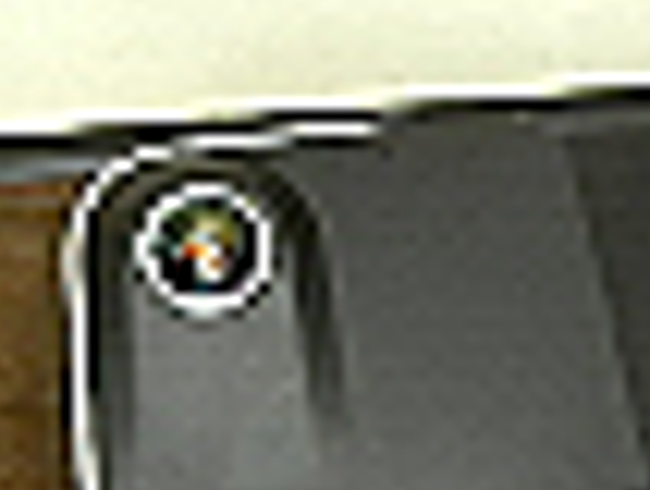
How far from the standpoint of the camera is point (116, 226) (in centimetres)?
47.9

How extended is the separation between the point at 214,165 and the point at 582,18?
0.467 metres

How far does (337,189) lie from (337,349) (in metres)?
0.072

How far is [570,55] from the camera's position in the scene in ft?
2.789

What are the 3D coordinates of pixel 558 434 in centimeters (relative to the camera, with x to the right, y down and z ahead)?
(9.9, 8.1, 46.5)

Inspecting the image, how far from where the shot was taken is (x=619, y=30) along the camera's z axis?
860 millimetres

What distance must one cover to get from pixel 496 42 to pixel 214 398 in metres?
0.473

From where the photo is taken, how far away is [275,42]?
2.704ft

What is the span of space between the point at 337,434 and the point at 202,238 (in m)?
0.099

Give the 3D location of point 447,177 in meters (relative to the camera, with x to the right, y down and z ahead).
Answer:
(0.057, -0.031, 0.507)

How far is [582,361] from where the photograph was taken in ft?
1.569

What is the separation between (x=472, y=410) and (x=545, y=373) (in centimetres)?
3.7

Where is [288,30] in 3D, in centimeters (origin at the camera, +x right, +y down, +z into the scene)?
(-2.5, -15.7, 82.8)

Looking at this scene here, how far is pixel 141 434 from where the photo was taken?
0.458m

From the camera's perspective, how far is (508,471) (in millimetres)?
459

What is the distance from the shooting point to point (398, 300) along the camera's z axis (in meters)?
0.485

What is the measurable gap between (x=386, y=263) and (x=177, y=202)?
91mm

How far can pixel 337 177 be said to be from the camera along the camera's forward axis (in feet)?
1.644
